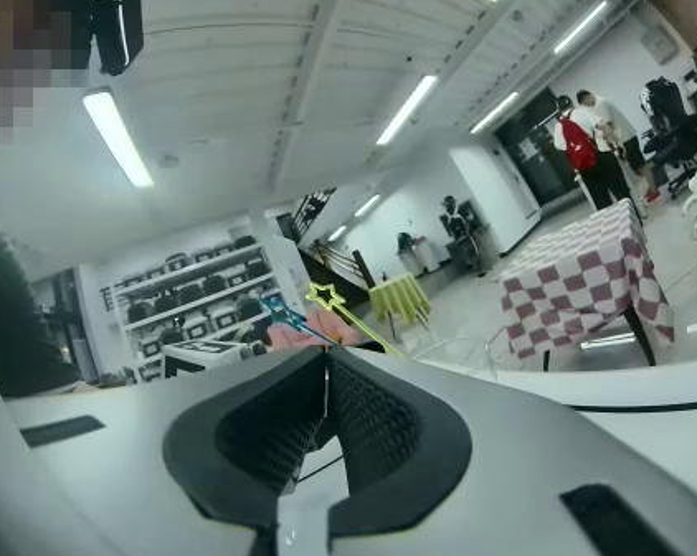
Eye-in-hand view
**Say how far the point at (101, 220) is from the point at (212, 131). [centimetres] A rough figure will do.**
210 cm.

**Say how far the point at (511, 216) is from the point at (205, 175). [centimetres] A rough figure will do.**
555 cm.

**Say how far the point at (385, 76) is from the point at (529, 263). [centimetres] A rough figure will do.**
275 cm.

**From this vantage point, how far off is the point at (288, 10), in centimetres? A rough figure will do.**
117 cm.

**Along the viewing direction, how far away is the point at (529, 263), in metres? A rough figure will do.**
1.08 m.

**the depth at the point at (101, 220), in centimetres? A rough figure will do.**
241 cm.

